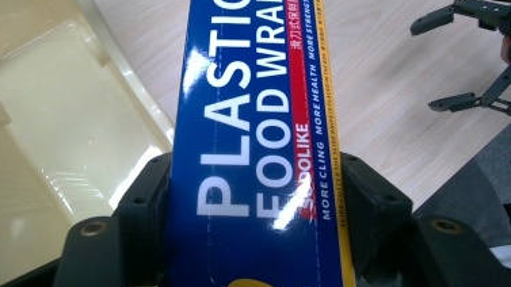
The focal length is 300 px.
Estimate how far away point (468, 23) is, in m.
0.424
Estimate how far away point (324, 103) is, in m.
0.097
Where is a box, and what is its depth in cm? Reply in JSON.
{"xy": [258, 257], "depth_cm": 7.9}
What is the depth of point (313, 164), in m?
0.089
